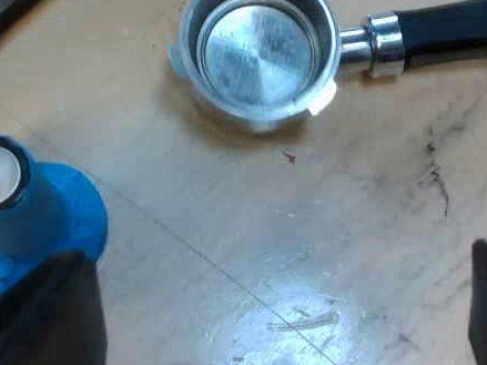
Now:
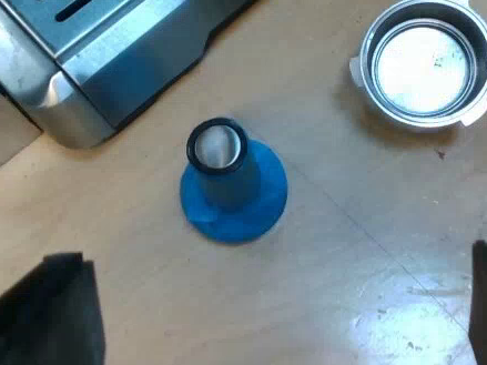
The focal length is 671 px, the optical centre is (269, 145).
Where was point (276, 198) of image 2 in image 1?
[92, 234]
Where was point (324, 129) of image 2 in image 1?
[149, 140]
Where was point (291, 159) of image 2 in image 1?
[110, 181]
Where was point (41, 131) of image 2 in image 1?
out of view
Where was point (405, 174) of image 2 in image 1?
[252, 186]
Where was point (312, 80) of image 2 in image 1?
[130, 82]
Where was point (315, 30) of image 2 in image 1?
[129, 22]
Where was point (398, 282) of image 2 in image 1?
[255, 319]
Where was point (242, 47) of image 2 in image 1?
[36, 47]
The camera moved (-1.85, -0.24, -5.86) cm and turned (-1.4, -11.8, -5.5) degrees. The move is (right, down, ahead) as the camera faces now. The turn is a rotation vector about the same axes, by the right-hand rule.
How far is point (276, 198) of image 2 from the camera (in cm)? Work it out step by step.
In image 1: (92, 234)
Lens distortion: small
Corrected for the turn = (92, 234) rotated by (1.4, 11.8, 5.5) degrees = (228, 204)
Parallax in x = 228 - 276 = -48 px
Pixels from centre = 228 - 269 = -41 px
Depth = (focal length · move right - pixels from centre · move ahead) / parallax = (671 · (-1.85) - (-41) · (-5.86)) / (-48) = (-1241.35 - 240.26) / (-48) = -1481.61 / (-48) = 30.9 cm
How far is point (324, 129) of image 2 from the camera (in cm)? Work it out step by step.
In image 1: (149, 140)
Lens distortion: small
Corrected for the turn = (149, 140) rotated by (1.4, 11.8, 5.5) degrees = (290, 119)
Parallax in x = 290 - 324 = -34 px
Pixels from centre = 290 - 269 = 21 px
Depth = (focal length · move right - pixels from centre · move ahead) / parallax = (671 · (-1.85) - 21 · (-5.86)) / (-34) = (-1241.35 - (-123.06)) / (-34) = -1118.29 / (-34) = 32.9 cm
